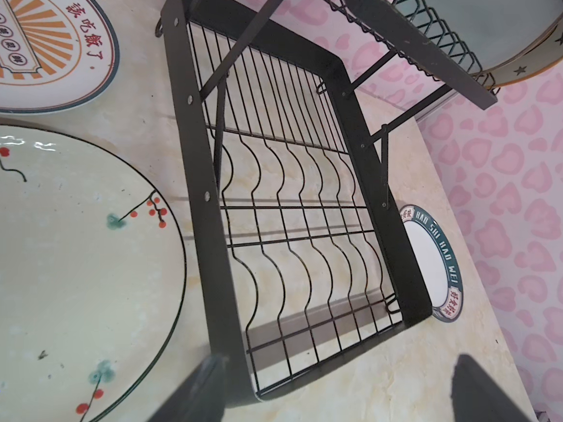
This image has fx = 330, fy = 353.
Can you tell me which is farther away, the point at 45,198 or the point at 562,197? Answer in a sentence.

Of the point at 45,198 and the point at 562,197, the one sitting further away is the point at 562,197.

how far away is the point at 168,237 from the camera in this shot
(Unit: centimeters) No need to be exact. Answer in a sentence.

The point at 168,237 sits 31 cm from the camera.

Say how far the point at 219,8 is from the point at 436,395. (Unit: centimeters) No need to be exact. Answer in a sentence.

A string stretched from the point at 219,8 to the point at 436,395 would measure 57 cm.

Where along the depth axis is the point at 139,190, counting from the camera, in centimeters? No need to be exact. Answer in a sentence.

By my estimate, the point at 139,190 is 31 cm from the camera.

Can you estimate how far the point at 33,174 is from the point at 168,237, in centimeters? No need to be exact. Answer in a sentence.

The segment joining the point at 168,237 and the point at 33,174 has a length of 10 cm.

